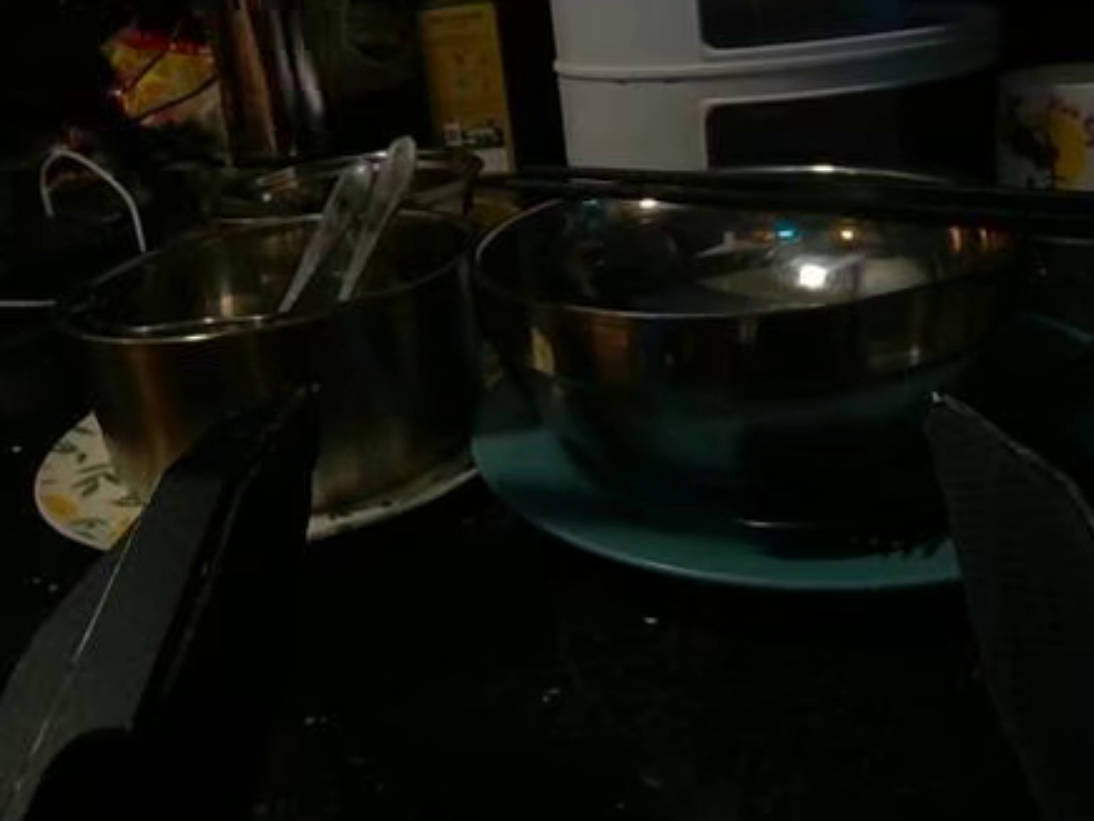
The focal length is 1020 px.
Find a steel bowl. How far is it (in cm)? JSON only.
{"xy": [181, 297], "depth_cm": 41.9}
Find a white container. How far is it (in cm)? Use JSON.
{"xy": [638, 121], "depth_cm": 49.6}
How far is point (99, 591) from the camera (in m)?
0.073
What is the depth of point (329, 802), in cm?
21.6
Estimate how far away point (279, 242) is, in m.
0.445
